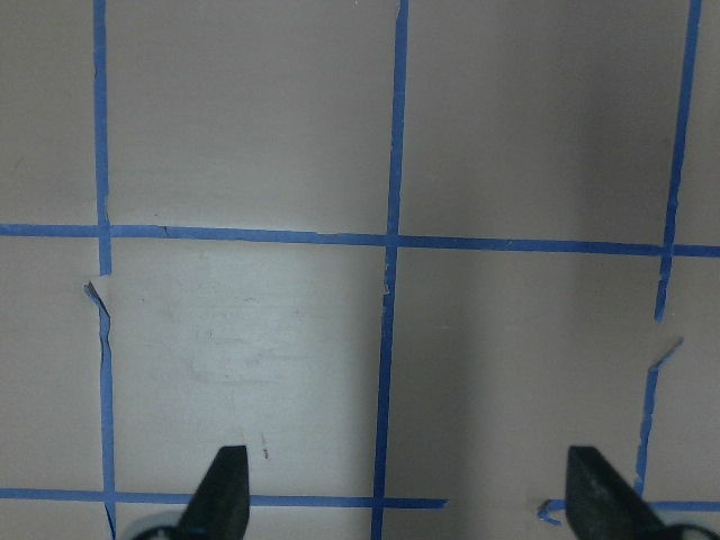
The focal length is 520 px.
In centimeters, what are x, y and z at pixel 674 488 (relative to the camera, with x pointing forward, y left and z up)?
(48.4, -29.0, -20.2)

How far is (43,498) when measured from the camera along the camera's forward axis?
46.6 cm

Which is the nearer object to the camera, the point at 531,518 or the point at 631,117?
the point at 631,117

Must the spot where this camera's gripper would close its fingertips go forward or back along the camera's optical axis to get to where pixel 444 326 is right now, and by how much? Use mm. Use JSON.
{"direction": "forward", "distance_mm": 297}

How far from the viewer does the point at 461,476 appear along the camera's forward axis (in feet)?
1.561

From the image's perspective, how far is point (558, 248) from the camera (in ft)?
1.482

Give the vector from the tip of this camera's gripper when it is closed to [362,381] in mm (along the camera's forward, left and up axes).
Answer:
(301, 13, -40)

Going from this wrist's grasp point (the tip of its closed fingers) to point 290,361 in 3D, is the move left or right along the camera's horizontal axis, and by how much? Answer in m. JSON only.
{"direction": "left", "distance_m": 0.076}

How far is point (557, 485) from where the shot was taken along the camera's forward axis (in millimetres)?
480

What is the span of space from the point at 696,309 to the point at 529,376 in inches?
6.30

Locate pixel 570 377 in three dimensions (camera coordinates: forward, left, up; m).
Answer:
(0.467, -0.186, -0.094)

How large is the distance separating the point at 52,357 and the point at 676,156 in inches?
22.18

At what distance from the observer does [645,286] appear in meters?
0.459

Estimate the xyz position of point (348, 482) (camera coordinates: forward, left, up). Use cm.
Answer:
(47.3, 1.3, -19.0)

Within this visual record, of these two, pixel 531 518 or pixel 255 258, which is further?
pixel 531 518

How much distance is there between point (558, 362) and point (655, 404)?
0.100m

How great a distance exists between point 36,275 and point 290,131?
0.247 m

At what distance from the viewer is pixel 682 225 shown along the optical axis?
45.3cm

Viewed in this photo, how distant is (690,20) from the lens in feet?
1.415

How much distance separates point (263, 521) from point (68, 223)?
31.3 centimetres

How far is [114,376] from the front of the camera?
1.488 feet

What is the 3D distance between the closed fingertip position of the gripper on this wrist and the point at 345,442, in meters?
0.324

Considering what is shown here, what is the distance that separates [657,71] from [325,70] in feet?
0.910

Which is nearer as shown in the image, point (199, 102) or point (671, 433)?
point (199, 102)

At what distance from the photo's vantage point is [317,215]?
1.448ft
